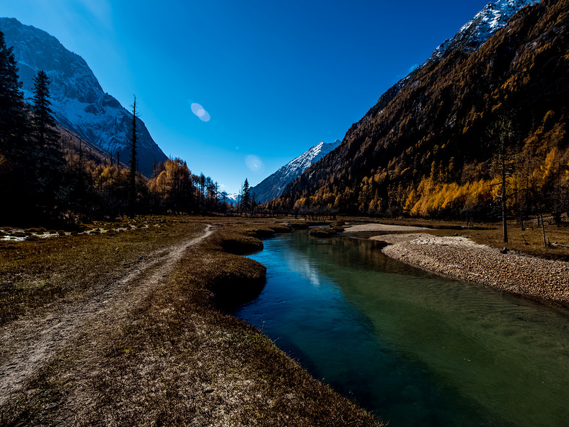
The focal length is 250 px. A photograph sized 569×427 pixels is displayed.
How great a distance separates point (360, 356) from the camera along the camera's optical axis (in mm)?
12025

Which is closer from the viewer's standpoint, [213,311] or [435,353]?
[435,353]

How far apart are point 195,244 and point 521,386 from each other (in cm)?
3227

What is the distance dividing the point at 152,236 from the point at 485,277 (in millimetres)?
40317

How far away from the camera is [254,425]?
21.2 feet

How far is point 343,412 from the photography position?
700 cm

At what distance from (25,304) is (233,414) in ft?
42.7

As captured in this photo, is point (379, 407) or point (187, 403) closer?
point (187, 403)

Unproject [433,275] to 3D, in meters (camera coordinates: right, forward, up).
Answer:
(15.84, 24.25, -6.51)

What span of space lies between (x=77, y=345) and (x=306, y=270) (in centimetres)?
2149

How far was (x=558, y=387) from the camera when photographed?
349 inches

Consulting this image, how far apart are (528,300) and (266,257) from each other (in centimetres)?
2857

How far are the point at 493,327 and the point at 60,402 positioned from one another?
19579mm

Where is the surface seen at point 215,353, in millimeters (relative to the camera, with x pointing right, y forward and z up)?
(-2416, 10054, -5300)

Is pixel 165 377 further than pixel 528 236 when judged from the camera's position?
No

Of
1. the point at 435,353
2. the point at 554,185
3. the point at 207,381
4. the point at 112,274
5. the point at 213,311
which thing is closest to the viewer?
the point at 207,381

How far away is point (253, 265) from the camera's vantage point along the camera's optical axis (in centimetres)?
2676

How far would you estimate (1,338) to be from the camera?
1083cm

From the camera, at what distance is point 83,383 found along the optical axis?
8302 mm

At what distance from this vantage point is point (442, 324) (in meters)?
14.5

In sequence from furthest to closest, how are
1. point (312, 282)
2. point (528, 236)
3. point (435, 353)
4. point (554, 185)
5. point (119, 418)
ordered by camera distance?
point (554, 185), point (528, 236), point (312, 282), point (435, 353), point (119, 418)

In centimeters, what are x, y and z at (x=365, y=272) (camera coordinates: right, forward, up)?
(947, 2724, -661)

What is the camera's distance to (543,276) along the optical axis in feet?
62.8
